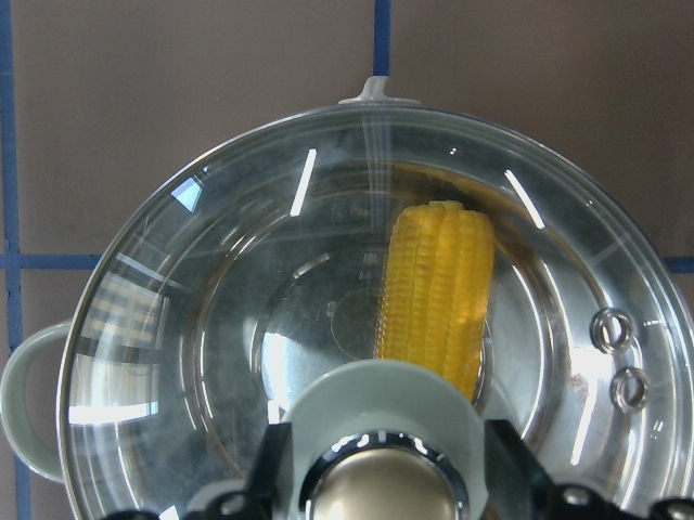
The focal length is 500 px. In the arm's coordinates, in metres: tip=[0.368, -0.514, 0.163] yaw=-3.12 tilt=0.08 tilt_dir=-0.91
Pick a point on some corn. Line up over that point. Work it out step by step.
Corn: pixel (439, 268)
Going straight down, the gripper lands at: (387, 444)
Offset right in the image ≈ 0.024 m
Offset up in the image ≈ 0.053 m
Image right, in the arm's axes = (cos(yaw), sin(yaw)) = (cos(-3.12), sin(-3.12)) = (-1.000, -0.022)
Image up, in the arm's axes = (-sin(yaw), cos(yaw)) = (0.022, -1.000)
Move = offset right × image right + offset up × image up = 0.024 × (-1.000, -0.022) + 0.053 × (0.022, -1.000) = (-0.023, -0.054) m
New position = tip + move = (0.368, -0.514) + (-0.023, -0.054) = (0.345, -0.568) m
Length of the move = √((-0.023)² + (-0.054)²) = 0.059 m
Lined up already (within 0.02 m)? 0.059 ≥ 0.02, so no
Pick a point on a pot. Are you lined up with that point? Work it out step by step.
Pot: pixel (234, 291)
Going straight down, the gripper lands at: (387, 444)
Offset right in the image ≈ -0.078 m
Offset up in the image ≈ 0.041 m
Image right, in the arm's axes = (cos(yaw), sin(yaw)) = (cos(-3.12), sin(-3.12)) = (-1.000, -0.022)
Image up, in the arm's axes = (-sin(yaw), cos(yaw)) = (0.022, -1.000)
Move = offset right × image right + offset up × image up = -0.078 × (-1.000, -0.022) + 0.041 × (0.022, -1.000) = (0.079, -0.039) m
New position = tip + move = (0.368, -0.514) + (0.079, -0.039) = (0.447, -0.553) m
Length of the move = √(0.079² + (-0.039)²) = 0.088 m
Lined up (within 0.02 m)? 0.088 ≥ 0.02, so no
